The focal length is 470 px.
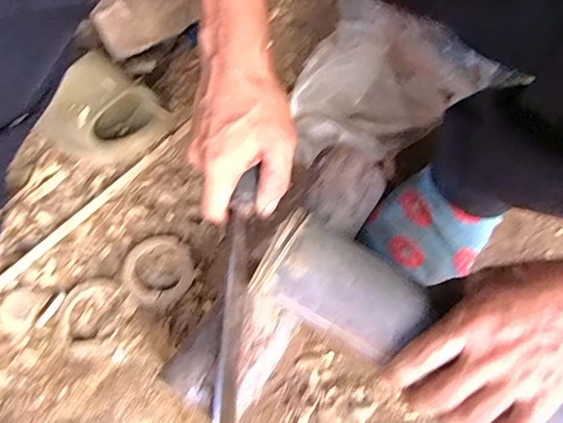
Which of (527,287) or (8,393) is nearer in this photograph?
(527,287)

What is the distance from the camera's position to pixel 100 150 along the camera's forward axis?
0.470 metres

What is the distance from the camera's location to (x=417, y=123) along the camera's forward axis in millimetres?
524

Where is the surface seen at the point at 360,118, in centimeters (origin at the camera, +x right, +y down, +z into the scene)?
(8.7, -10.3, 52.4)

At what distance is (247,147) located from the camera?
12.86 inches

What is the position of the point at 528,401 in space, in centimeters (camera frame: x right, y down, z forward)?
(15.7, 12.1, 30.5)

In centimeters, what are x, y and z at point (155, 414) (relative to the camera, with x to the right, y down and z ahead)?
(-10.7, 17.1, 39.0)

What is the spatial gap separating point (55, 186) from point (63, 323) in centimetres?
14.9

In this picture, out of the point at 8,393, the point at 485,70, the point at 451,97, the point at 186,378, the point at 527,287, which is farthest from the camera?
the point at 451,97

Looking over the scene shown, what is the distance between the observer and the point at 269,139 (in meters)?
0.331

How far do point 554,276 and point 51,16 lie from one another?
0.438m

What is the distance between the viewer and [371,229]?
1.510 feet

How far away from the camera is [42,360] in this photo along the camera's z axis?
412 mm

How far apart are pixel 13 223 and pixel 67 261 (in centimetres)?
7.0

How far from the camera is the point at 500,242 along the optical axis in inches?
18.93

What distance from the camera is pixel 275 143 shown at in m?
0.335

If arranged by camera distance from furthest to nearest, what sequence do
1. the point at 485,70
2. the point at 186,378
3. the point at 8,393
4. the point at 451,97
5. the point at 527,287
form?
the point at 451,97 > the point at 485,70 > the point at 8,393 > the point at 186,378 > the point at 527,287

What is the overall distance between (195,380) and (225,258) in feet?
0.459

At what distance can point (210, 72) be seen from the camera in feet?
1.082

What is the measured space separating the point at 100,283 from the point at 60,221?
80 millimetres

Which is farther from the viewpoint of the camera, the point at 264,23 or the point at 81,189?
the point at 81,189

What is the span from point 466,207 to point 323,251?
0.618ft

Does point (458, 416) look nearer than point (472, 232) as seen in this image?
Yes
